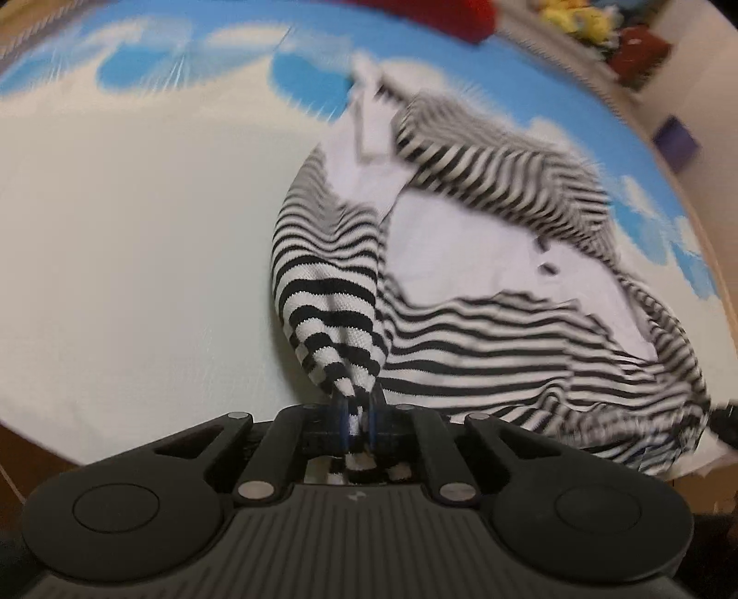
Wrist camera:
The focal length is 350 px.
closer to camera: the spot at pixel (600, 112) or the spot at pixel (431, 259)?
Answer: spot at pixel (431, 259)
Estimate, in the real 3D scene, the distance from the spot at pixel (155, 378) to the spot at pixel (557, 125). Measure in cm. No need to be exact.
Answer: 83
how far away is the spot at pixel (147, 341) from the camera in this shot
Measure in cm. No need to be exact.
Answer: 20
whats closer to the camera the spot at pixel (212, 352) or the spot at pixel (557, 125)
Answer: spot at pixel (212, 352)
